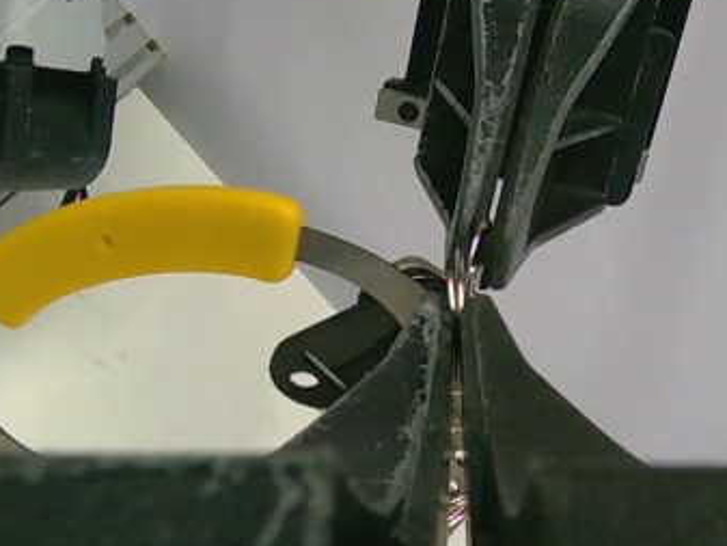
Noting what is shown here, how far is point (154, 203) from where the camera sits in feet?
0.534

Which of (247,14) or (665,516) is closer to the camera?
(665,516)

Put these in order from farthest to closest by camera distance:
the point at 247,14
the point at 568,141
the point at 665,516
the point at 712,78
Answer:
the point at 247,14
the point at 712,78
the point at 568,141
the point at 665,516

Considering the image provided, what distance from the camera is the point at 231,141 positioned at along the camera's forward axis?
0.806 metres

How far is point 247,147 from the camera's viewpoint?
31.78 inches

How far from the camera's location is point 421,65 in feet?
0.781

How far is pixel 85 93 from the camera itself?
0.456 m

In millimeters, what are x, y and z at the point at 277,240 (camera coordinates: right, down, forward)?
(-15, -6, 158)

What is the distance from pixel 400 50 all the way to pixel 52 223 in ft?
1.899

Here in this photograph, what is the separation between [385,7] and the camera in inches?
27.40

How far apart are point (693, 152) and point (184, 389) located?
0.463 m

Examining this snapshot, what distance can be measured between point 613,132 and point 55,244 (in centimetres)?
13.8

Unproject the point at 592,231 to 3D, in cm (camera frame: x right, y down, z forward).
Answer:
(21.6, -3.9, 77.3)

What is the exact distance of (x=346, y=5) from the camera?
0.703 metres

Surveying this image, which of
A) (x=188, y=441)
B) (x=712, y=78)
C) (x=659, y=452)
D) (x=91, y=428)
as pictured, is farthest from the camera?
(x=659, y=452)

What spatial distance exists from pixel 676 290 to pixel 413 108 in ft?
2.057

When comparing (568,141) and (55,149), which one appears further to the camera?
(55,149)

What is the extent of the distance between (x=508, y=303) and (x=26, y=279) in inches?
27.52

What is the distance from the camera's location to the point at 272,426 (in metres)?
0.684

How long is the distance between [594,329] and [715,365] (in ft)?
0.431

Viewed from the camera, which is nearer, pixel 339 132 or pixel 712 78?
pixel 712 78

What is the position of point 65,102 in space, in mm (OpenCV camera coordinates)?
(-152, -88, 447)

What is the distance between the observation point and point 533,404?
9.5 centimetres
